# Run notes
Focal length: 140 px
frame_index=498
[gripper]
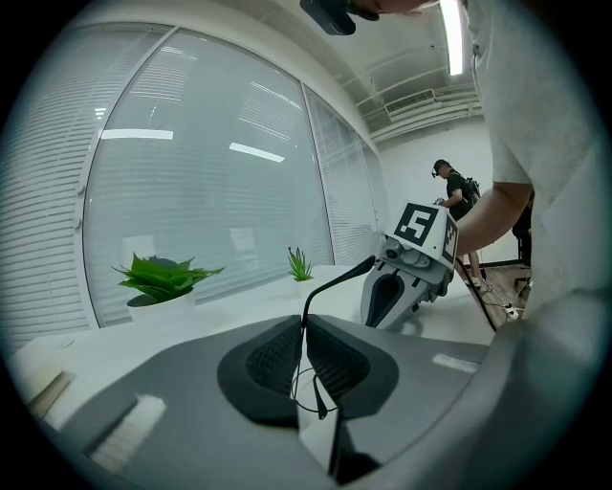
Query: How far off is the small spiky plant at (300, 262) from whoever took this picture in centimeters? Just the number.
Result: 37.1
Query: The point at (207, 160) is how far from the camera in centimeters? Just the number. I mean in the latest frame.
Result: 42.0
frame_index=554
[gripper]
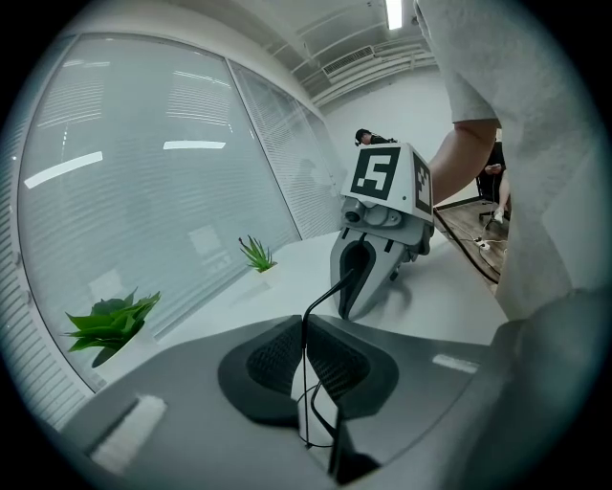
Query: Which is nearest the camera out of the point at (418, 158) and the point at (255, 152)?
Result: point at (418, 158)
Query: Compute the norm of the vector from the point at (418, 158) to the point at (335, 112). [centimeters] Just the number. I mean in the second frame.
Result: 322.6
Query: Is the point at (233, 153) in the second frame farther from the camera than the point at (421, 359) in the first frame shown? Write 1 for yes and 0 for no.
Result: 1
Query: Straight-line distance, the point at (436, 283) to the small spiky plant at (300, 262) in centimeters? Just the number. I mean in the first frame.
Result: 29.1
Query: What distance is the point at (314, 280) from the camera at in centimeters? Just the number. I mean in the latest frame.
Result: 29.1
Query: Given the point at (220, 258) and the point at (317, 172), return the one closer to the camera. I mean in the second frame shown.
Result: point at (220, 258)
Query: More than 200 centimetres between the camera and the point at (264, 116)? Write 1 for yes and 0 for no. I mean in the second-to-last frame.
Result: 0
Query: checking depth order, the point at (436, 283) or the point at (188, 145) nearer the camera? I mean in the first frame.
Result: point at (436, 283)
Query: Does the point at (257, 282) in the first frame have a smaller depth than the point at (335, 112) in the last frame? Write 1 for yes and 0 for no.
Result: 1
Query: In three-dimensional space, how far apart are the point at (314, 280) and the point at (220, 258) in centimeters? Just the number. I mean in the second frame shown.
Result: 37.2
